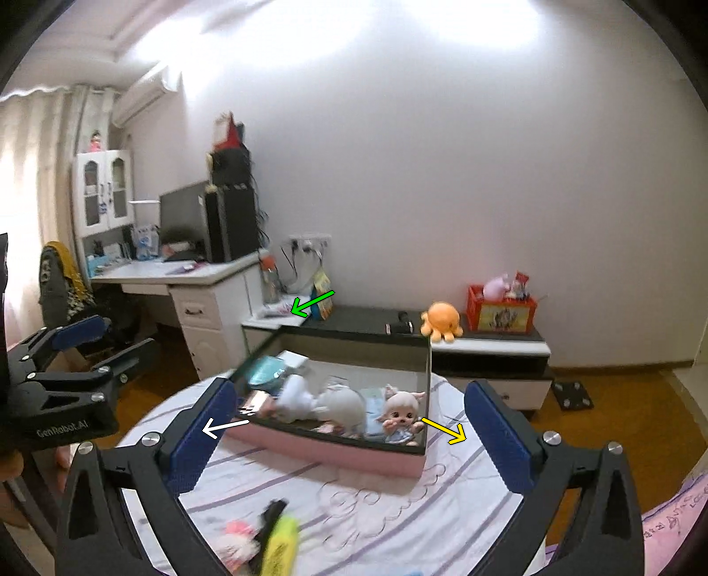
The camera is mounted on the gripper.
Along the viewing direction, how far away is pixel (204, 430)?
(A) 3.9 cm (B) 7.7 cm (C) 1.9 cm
(B) 7.7 cm
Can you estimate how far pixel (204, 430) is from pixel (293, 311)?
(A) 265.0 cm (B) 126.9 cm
(B) 126.9 cm
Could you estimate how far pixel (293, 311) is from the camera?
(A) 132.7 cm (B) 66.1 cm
(A) 132.7 cm
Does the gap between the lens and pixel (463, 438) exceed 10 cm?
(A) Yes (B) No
(A) Yes
